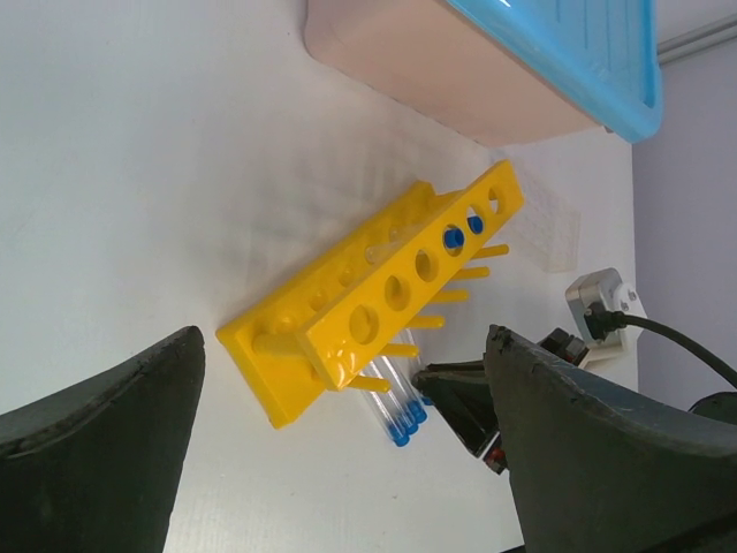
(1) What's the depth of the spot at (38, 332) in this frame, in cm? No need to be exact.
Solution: 24 cm
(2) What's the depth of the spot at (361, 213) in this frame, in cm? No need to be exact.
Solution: 40 cm
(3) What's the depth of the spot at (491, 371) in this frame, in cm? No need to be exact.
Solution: 14 cm
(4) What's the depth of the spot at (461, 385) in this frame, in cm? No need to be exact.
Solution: 38 cm
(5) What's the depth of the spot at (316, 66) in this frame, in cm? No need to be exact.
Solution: 38 cm
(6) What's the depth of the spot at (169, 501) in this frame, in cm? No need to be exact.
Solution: 12 cm
